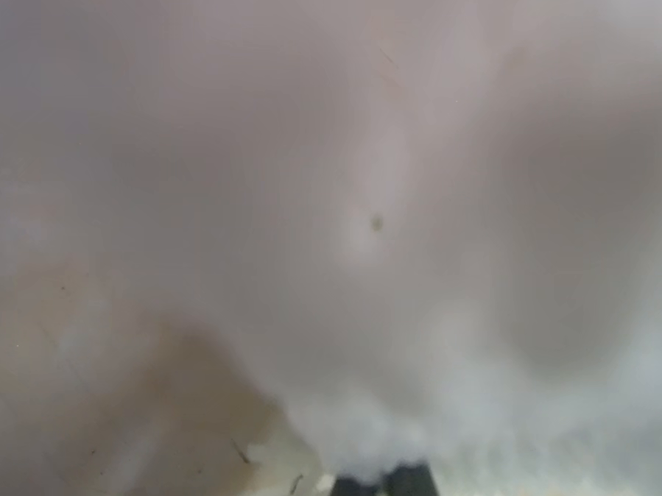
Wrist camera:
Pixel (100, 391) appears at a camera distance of 5.6 inches.
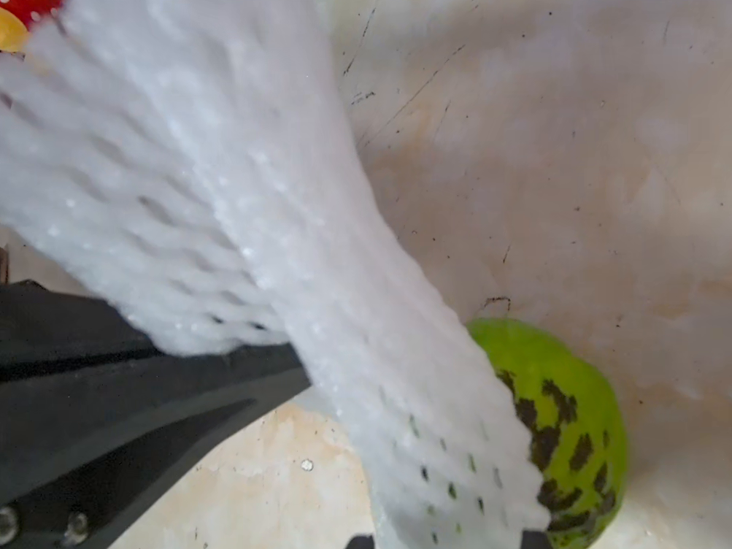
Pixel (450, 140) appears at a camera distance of 9.1 inches.
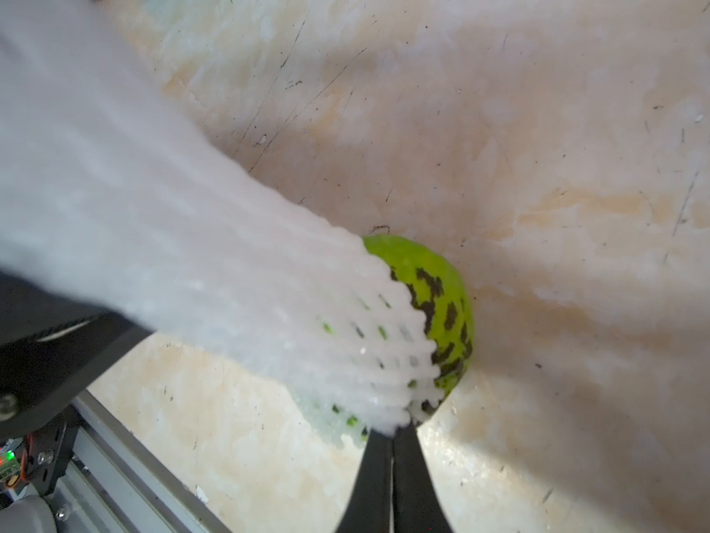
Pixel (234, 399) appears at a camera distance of 8.6 inches.
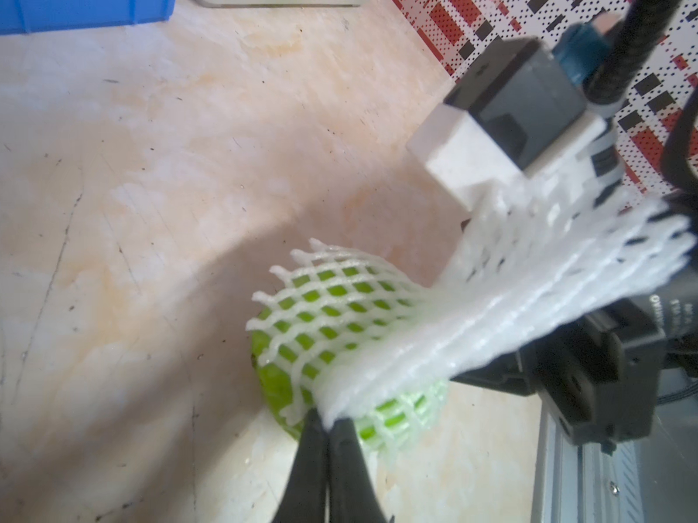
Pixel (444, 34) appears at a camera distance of 20.8 inches.
